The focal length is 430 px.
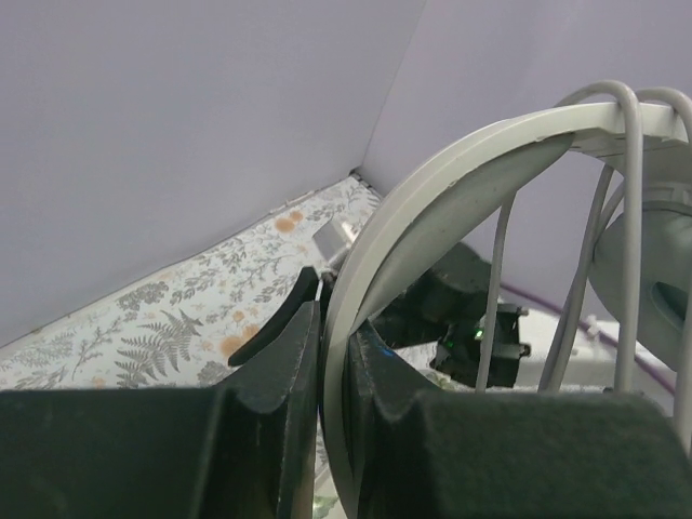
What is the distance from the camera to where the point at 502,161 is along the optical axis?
12.0 cm

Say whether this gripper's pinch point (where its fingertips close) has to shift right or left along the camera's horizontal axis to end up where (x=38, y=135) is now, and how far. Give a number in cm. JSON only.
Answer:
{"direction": "left", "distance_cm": 31.8}

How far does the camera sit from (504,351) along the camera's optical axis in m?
0.39

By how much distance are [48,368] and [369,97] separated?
2.425 feet

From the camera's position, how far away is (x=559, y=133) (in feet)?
0.38

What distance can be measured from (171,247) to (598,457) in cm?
76.7

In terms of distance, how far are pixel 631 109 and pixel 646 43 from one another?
2.203 feet

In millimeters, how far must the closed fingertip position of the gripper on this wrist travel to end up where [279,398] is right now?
80

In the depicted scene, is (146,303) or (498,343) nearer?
(498,343)

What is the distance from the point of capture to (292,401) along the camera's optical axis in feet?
0.22

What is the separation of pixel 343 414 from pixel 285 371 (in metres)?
0.04

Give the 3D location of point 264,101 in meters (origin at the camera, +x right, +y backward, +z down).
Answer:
(-0.114, -0.661, -0.254)

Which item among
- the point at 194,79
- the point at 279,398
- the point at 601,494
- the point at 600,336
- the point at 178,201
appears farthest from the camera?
the point at 178,201

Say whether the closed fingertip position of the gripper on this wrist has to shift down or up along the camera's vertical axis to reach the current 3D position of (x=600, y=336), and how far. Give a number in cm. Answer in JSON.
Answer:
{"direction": "down", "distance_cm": 4.9}

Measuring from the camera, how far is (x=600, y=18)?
629 mm

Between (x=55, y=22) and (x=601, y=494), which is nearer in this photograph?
(x=601, y=494)

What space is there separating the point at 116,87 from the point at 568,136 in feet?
1.64

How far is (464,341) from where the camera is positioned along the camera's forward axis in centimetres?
39.7

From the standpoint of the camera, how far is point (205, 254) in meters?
0.77

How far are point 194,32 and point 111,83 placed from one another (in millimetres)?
114

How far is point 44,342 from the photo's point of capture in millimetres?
601

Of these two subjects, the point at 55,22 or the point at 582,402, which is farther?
the point at 55,22

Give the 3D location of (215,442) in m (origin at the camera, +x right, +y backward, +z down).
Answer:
(-0.011, -0.037, 0.016)

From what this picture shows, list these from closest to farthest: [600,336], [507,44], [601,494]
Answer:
[601,494] < [600,336] < [507,44]

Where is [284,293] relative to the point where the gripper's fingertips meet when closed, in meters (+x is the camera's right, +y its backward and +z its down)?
(-0.093, -0.616, 0.036)

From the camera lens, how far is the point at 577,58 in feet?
2.20

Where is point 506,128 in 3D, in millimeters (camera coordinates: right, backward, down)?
(45, -113, -36)
